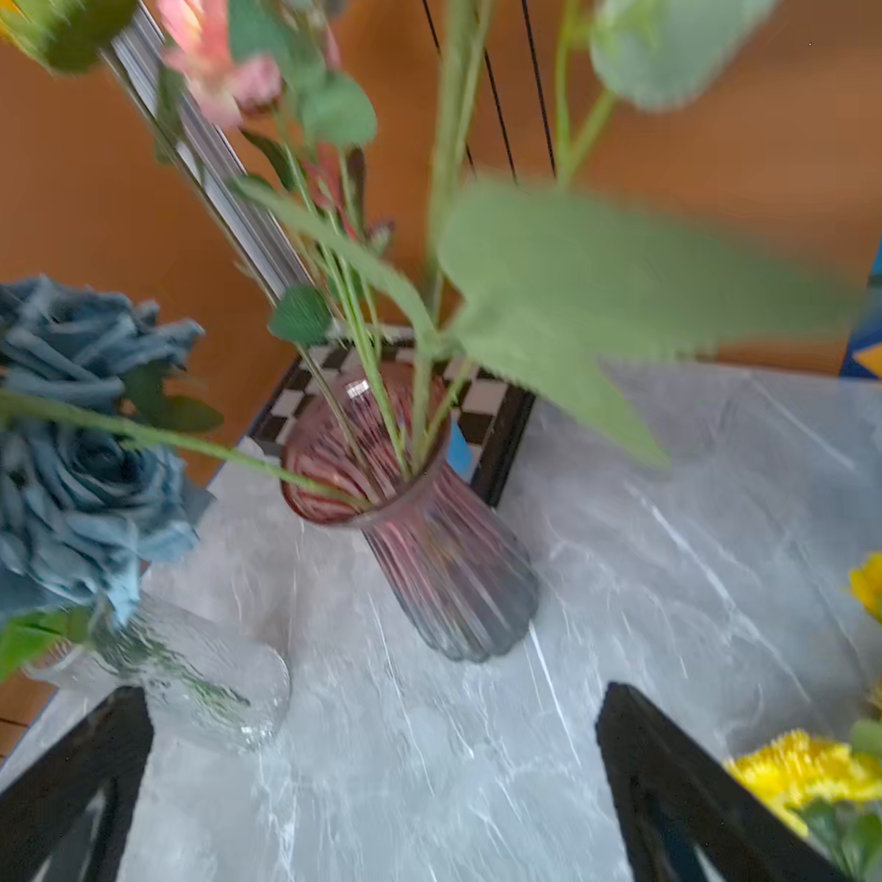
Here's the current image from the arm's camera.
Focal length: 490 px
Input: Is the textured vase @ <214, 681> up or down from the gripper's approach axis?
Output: Down
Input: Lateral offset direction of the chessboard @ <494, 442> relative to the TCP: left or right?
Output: Right
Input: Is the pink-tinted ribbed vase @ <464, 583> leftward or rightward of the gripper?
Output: Right
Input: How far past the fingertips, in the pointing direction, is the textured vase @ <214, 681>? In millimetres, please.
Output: ~190 millimetres
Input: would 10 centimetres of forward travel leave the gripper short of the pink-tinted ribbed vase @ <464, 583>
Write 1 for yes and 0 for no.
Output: 1
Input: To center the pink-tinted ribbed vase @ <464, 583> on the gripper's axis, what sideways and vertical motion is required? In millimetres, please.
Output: 57 millimetres to the right, 135 millimetres down
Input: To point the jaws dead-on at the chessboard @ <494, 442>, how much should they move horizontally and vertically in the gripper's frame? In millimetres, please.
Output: 105 millimetres to the right, 118 millimetres down
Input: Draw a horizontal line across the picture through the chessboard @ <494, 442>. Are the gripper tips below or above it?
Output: Below
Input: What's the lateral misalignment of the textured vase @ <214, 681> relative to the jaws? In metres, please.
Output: 0.121 metres to the left
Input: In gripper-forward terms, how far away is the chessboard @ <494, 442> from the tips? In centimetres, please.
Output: ~32.9 centimetres
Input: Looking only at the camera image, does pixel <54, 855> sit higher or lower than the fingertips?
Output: Lower
